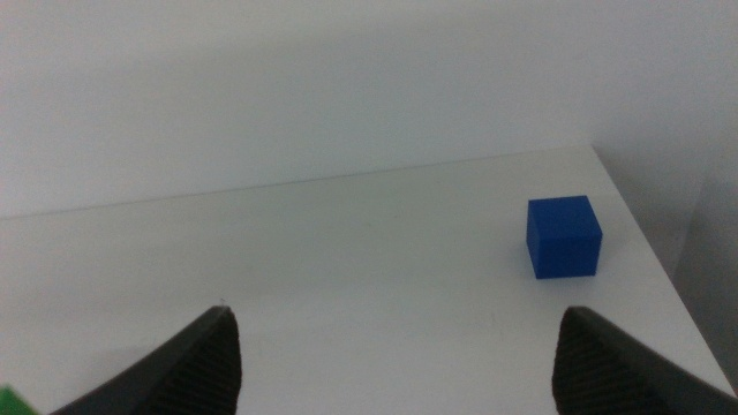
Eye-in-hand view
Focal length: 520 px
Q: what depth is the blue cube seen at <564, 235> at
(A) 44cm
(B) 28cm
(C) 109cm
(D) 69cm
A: A
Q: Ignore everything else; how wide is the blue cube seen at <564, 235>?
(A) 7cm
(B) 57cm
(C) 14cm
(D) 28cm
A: A
